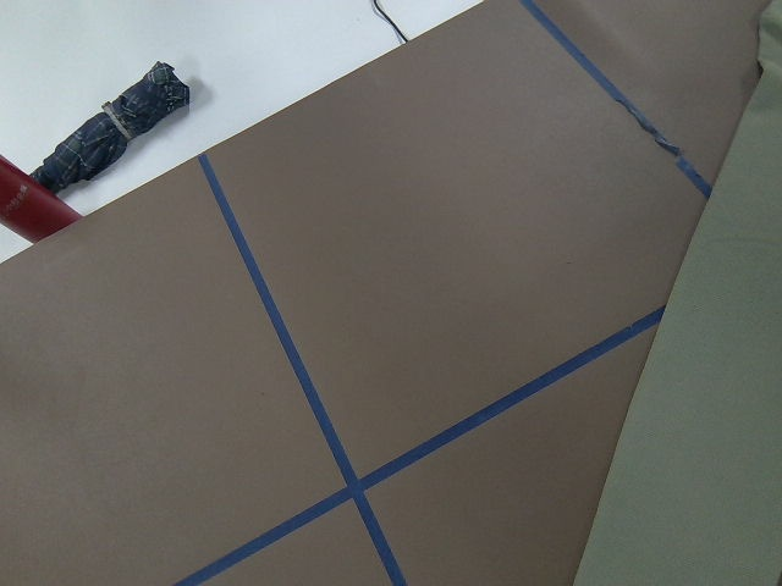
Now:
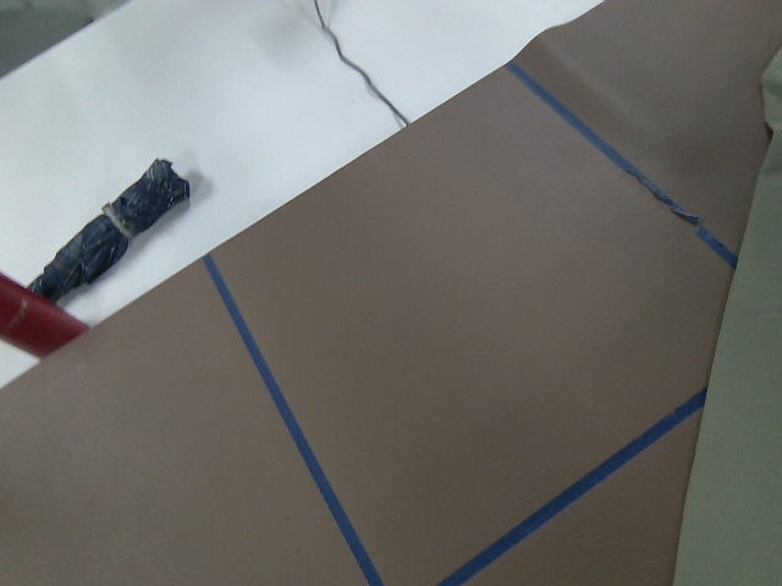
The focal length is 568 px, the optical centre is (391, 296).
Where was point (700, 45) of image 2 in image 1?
out of view
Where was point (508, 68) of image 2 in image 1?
out of view
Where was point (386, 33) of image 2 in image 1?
out of view
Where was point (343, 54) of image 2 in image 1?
out of view
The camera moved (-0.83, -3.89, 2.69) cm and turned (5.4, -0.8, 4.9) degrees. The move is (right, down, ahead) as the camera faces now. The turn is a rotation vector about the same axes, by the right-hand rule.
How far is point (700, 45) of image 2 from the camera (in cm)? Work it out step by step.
Same point in image 1: out of view, so can't triangulate
Depth by eye ≈ 58.1 cm
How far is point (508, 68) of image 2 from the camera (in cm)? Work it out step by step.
Same point in image 1: out of view, so can't triangulate
Depth by eye ≈ 62.2 cm
